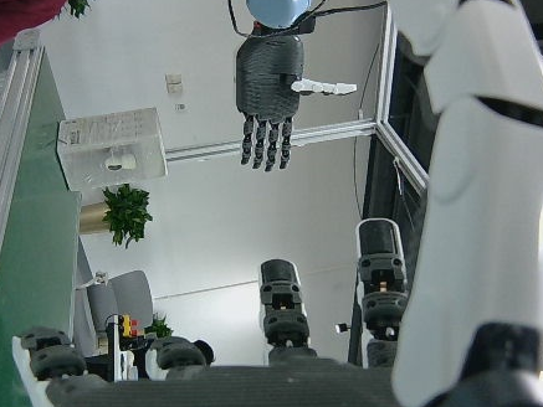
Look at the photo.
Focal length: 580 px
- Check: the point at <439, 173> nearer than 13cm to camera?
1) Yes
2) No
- 2)
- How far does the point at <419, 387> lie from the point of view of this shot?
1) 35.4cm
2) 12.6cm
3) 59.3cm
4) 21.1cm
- 2)
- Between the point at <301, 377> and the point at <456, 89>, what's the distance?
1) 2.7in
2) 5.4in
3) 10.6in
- 2)
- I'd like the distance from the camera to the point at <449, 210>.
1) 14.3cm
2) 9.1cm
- 1)
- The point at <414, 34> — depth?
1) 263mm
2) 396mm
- 1)
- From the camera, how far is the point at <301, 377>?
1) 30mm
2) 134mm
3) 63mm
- 2)
